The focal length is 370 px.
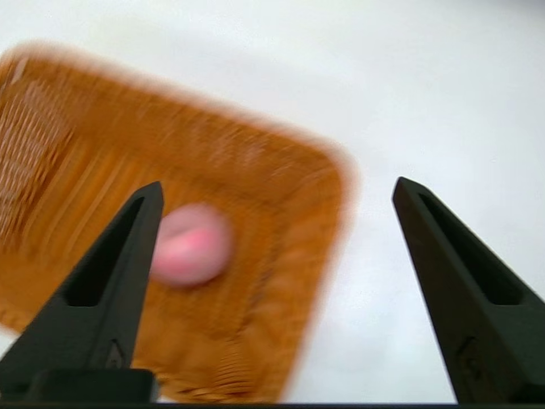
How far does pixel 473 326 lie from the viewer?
3.29 inches

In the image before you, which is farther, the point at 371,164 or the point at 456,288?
the point at 371,164

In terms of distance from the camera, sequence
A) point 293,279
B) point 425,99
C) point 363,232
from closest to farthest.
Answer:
point 293,279 → point 363,232 → point 425,99

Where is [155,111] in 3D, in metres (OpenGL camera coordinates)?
(-0.095, 0.075, -0.289)

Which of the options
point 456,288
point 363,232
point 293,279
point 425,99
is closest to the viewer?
point 456,288

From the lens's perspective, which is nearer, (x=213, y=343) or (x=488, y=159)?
(x=213, y=343)

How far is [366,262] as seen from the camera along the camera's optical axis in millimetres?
331

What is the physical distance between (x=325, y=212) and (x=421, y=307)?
13.3 centimetres

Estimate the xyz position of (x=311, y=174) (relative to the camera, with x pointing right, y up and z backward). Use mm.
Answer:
(29, 23, -283)

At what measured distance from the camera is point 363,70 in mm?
404

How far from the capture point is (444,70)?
1.342 feet

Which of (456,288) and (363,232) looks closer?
(456,288)

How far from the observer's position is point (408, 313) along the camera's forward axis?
12.54 inches

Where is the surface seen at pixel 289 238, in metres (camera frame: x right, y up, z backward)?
(0.013, -0.028, -0.308)

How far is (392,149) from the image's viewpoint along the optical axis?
373 millimetres

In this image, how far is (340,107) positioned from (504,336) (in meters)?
0.337

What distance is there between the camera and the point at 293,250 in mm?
289

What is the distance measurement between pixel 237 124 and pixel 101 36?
24.8 cm

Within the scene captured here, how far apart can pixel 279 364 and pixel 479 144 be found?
0.989 feet

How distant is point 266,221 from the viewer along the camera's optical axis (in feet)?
1.087

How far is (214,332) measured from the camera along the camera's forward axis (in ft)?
0.969

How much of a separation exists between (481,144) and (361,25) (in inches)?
7.28

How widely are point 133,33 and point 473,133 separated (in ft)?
1.247
